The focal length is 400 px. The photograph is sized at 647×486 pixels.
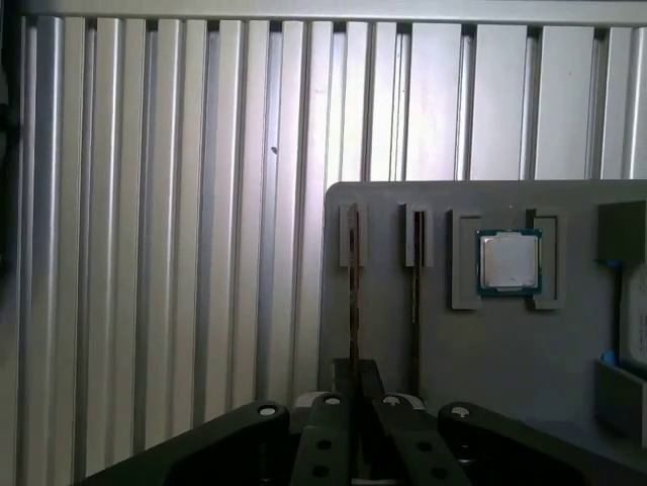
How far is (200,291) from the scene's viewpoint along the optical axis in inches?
10.02

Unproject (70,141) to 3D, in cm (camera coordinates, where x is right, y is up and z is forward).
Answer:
(-16.4, 6.9, 25.6)

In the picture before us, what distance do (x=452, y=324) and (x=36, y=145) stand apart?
287 mm

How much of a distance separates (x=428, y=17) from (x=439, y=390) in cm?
22.6

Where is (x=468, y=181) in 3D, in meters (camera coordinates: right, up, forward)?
(0.086, 0.039, 0.237)

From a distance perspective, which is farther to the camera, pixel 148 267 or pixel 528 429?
pixel 148 267

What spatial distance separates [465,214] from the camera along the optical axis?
0.746 feet

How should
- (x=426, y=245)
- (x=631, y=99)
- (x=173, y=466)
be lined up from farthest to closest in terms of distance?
(x=631, y=99) > (x=426, y=245) > (x=173, y=466)

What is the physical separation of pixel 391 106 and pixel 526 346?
16.6 centimetres

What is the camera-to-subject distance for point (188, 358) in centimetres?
25.6

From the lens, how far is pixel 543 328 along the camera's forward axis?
237mm

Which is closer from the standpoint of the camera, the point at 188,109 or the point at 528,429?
the point at 528,429

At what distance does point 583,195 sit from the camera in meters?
0.232

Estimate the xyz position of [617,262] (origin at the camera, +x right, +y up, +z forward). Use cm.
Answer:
(17.1, -0.9, 23.1)

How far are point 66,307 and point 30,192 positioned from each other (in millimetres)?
78

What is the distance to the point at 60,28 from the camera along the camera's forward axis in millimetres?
254

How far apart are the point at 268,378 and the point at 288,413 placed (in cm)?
15.4

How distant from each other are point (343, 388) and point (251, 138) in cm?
17.4

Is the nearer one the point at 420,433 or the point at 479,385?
the point at 420,433

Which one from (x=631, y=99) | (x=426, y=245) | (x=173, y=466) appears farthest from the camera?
(x=631, y=99)

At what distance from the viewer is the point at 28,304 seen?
0.261m

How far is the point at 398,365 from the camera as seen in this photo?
240 millimetres

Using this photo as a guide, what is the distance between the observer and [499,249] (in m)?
0.225
